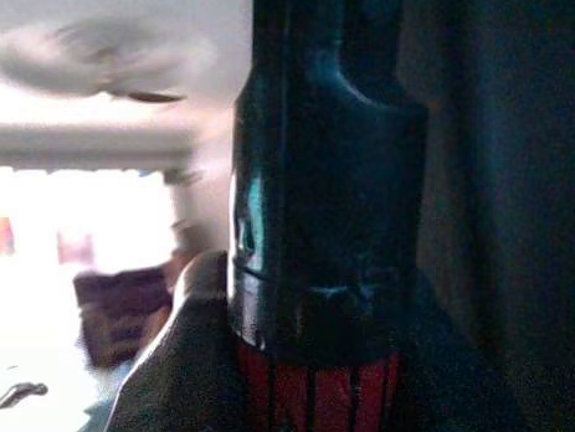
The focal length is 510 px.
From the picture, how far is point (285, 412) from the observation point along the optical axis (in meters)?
0.062

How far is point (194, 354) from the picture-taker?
0.202ft

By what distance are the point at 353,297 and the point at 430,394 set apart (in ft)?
0.047

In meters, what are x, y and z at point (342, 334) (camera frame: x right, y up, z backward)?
(0.006, -0.014, -0.058)

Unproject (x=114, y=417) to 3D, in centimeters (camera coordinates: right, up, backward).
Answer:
(-2.0, -2.4, -5.7)

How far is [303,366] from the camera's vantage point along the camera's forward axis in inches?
2.35

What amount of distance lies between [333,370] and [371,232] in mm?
17

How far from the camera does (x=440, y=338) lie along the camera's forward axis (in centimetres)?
6.5

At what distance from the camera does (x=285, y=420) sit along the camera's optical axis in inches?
2.44

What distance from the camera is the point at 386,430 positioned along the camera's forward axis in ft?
0.201

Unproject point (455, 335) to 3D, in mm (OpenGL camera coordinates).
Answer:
(21, -15, -66)

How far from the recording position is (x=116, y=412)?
0.058 meters

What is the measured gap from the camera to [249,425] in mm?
64

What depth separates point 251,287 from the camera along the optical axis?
60 millimetres
